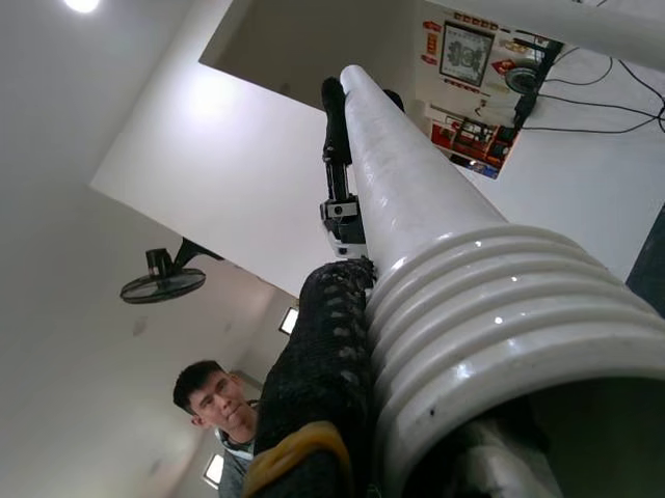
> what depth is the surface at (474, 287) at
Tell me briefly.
The surface at (474, 287) sits about 2.8 inches away.
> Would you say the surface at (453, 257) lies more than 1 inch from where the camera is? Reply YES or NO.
YES
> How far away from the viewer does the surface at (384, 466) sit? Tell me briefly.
Looks like 2.6 inches.
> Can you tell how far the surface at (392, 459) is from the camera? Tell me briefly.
Looks like 2.6 inches.
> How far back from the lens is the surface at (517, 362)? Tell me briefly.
2.5 inches.
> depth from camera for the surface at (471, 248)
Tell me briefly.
The camera is 2.8 inches from the surface at (471, 248).
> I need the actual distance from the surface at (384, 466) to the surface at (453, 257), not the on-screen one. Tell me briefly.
That's roughly 1.4 inches.
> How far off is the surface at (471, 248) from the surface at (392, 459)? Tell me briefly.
The distance is about 1.4 inches.
